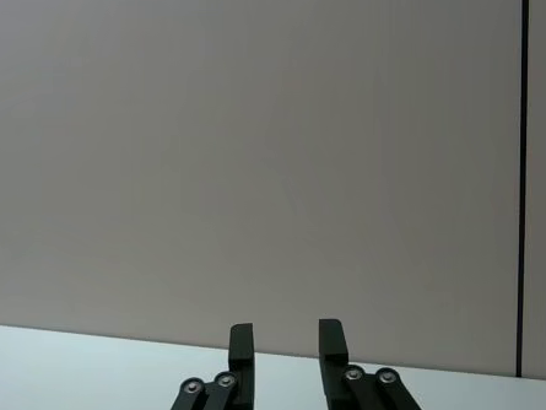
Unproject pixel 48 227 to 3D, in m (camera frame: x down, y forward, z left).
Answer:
(0.027, 0.576, 0.267)

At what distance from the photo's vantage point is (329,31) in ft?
1.249

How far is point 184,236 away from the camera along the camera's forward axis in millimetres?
514

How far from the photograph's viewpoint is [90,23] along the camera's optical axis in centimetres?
44.8

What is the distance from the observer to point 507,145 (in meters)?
0.371

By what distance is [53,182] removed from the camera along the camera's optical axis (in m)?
0.544

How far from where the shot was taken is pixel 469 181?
1.284 ft

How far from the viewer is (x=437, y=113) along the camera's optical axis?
1.243 ft

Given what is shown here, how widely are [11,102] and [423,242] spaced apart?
17.59 inches

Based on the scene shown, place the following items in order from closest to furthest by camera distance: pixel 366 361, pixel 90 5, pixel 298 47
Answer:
pixel 298 47 → pixel 90 5 → pixel 366 361

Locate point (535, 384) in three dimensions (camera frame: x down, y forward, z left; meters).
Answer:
(0.167, 0.447, -0.244)

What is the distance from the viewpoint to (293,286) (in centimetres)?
49.3

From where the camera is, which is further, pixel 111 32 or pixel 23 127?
pixel 23 127

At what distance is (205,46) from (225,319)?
0.294 m

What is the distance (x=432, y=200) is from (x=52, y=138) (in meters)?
0.395

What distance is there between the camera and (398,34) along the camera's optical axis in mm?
365

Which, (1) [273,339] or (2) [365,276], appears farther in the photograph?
(1) [273,339]

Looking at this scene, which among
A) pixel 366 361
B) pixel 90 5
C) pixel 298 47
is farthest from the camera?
pixel 366 361

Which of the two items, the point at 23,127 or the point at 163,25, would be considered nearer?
the point at 163,25

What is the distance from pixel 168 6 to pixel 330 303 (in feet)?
1.041

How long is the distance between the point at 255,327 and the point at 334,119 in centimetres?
25.1

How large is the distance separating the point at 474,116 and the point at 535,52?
0.060m

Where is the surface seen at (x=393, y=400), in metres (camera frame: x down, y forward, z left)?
(0.056, 0.139, -0.035)
